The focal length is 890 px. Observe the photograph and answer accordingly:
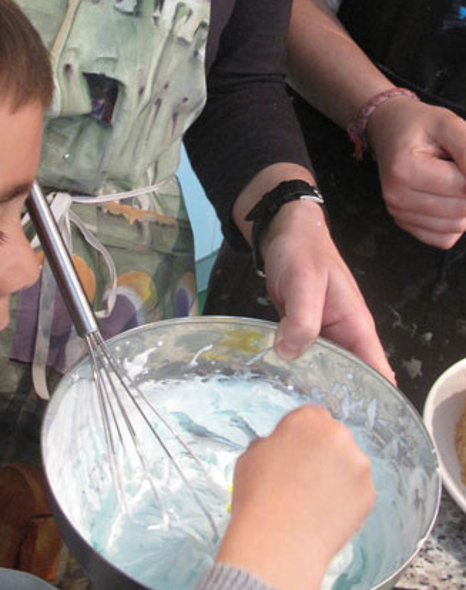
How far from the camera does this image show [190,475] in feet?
2.41

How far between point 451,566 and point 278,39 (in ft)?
1.79

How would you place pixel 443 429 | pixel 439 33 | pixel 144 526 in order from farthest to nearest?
pixel 439 33 > pixel 443 429 > pixel 144 526

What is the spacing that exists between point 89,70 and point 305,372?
1.06 ft

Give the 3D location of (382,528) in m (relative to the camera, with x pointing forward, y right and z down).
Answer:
(0.70, 0.11, 0.18)

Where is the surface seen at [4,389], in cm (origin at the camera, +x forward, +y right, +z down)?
(84, -22, 9)

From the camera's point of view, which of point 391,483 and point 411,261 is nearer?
point 391,483

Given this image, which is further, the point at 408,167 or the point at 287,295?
the point at 408,167

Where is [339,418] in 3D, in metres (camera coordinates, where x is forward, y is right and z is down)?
(0.77, 0.09, 0.10)

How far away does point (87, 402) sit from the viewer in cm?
71

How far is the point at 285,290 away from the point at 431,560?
9.4 inches

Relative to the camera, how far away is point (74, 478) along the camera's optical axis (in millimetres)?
688

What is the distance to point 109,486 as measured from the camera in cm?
71

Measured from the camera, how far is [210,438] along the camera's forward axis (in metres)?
0.78

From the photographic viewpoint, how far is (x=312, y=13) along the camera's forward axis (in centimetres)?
106

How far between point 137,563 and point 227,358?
202 mm

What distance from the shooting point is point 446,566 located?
721 millimetres

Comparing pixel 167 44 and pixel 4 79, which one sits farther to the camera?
pixel 167 44

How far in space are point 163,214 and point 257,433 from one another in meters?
0.25

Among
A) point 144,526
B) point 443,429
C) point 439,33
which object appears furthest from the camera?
point 439,33

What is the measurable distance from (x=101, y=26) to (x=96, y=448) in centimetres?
36

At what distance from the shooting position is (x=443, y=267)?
1113 millimetres

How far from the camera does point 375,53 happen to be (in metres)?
1.08
